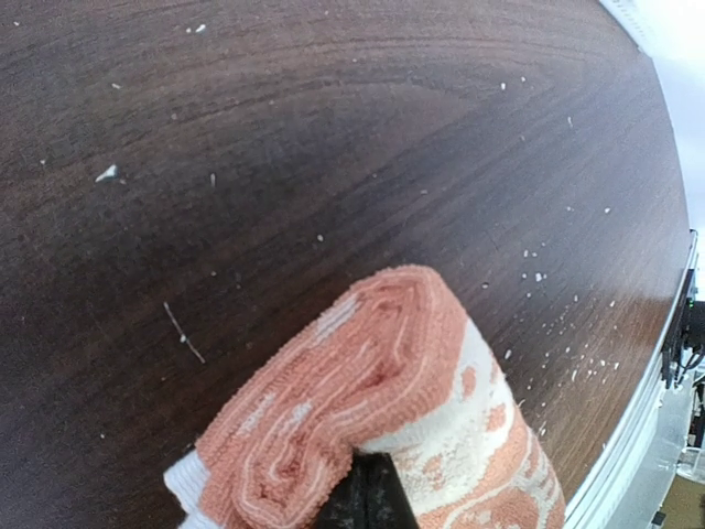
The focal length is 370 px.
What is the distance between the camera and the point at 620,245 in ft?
0.738

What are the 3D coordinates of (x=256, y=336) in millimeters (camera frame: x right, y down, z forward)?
(-28, 16, 95)

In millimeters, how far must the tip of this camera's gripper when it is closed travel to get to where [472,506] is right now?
38

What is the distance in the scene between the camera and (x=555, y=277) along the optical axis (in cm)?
17.1

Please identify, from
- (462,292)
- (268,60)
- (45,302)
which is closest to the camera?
(45,302)

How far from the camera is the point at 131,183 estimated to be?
7.7 cm

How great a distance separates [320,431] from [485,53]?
164 mm

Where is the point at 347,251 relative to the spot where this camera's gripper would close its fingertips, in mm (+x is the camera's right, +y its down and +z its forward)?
(-5, -60, 15)

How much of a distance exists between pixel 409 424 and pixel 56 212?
97 mm

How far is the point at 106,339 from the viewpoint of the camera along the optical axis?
74 mm

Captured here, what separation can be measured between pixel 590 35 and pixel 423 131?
23.6cm

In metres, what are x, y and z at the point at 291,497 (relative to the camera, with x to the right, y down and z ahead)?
(-0.015, 0.048, 0.070)

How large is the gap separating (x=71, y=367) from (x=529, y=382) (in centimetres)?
18.0

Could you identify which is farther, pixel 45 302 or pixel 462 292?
pixel 462 292

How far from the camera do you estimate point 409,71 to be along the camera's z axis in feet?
0.391

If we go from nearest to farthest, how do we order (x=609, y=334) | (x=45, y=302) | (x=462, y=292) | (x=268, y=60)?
(x=45, y=302)
(x=268, y=60)
(x=462, y=292)
(x=609, y=334)

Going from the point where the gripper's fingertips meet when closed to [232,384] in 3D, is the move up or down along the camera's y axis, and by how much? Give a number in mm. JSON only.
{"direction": "up", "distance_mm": 24}

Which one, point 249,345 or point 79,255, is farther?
point 249,345

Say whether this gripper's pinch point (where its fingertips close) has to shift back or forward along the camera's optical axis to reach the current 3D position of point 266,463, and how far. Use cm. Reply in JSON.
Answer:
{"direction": "back", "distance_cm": 1.7}

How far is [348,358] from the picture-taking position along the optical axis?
88 millimetres

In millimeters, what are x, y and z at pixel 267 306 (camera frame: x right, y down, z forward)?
(-25, 8, 96)

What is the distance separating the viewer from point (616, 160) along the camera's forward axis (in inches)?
8.78

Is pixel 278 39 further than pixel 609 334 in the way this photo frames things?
No

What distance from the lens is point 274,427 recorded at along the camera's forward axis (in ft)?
0.265

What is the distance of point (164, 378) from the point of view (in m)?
0.082

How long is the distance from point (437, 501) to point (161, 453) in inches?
3.05

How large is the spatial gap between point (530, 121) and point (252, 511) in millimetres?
190
